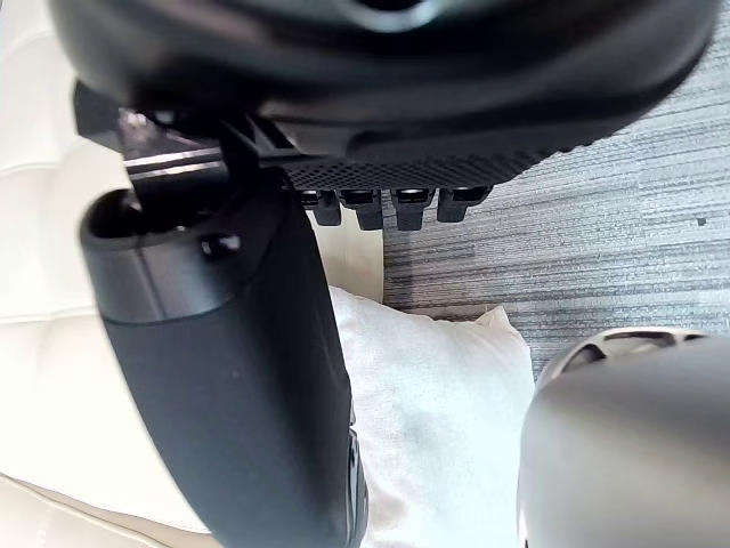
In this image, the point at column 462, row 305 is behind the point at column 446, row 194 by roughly 0.444m.
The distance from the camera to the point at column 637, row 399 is 0.128m.
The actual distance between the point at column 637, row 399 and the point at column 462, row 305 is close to 0.427m.
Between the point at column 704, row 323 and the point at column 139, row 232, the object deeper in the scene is the point at column 704, row 323.
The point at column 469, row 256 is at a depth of 0.560m.
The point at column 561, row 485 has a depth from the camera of 0.085m.
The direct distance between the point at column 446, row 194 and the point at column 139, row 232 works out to 0.084m.
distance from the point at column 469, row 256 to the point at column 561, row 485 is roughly 0.495m
